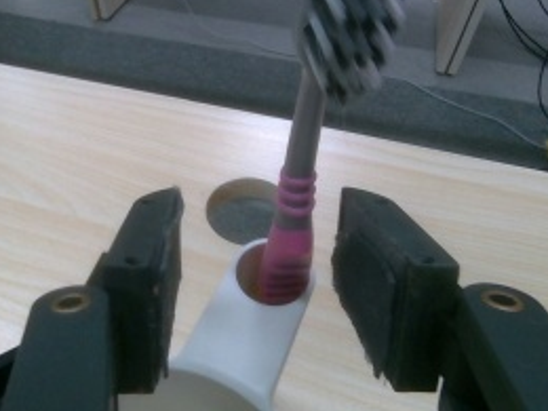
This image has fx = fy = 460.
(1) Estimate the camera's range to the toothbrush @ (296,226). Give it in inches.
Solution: Around 3.5 inches.
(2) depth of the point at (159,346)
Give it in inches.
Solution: Approximately 2.9 inches.
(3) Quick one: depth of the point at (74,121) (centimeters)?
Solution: Estimated at 30.1 centimeters.
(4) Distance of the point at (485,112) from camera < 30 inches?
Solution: No.
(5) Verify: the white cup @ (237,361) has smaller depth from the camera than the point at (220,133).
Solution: Yes.
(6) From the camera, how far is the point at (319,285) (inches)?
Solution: I'd estimate 9.3 inches.
